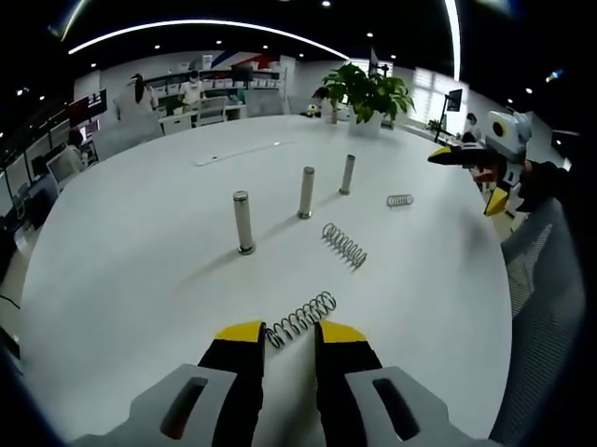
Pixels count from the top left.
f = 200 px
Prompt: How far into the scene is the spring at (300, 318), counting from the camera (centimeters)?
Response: 13.0 cm

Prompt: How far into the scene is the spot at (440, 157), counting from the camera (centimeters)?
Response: 24.3 cm

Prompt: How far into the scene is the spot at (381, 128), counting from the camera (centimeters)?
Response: 112.8 cm

